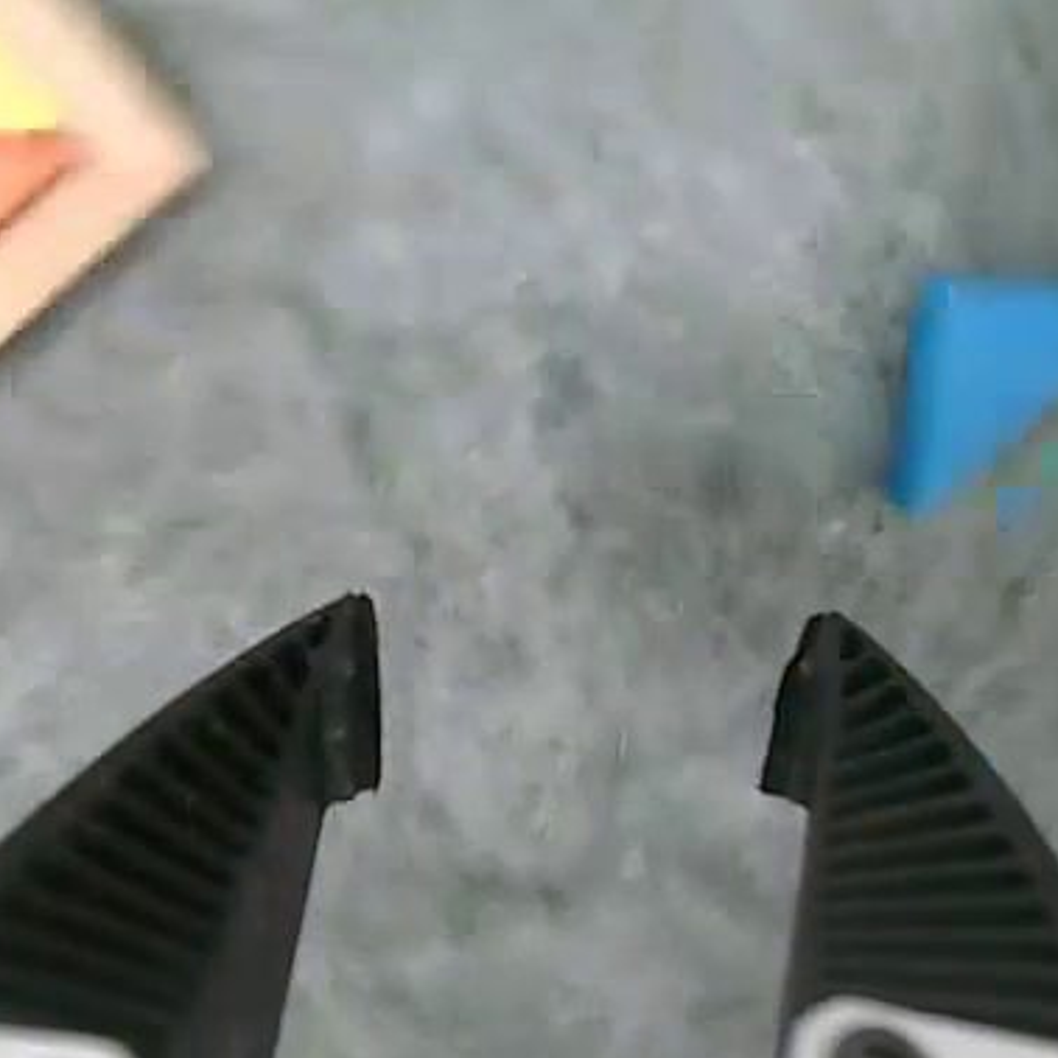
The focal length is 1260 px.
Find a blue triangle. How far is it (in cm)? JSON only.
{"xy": [1003, 345], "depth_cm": 18.4}
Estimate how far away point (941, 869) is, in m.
0.092
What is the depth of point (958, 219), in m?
0.188
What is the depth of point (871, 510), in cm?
19.7
